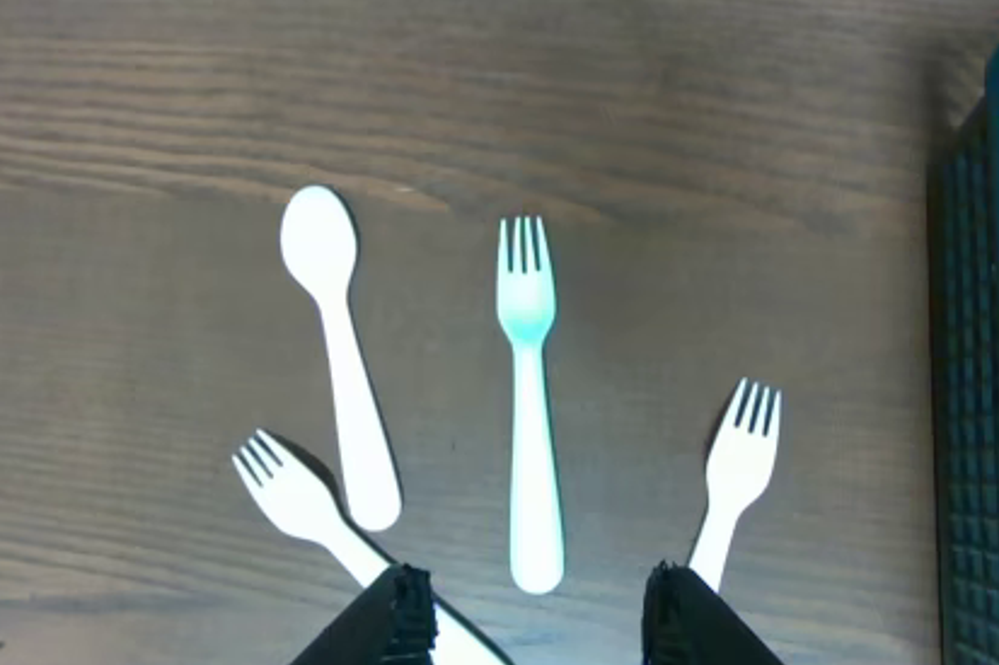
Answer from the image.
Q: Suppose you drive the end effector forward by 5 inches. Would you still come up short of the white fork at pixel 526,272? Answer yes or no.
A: Yes
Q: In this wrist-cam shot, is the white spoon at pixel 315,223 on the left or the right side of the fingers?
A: Left
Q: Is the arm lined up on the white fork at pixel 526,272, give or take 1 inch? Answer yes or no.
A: No
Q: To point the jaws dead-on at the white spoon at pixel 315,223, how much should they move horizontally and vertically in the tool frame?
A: 3.9 inches left / 1.7 inches down
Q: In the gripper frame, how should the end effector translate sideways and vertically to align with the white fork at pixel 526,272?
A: 0.1 inches left / 2.3 inches down
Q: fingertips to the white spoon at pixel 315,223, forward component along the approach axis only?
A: 10.9 inches
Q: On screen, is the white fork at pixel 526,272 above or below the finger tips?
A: Above
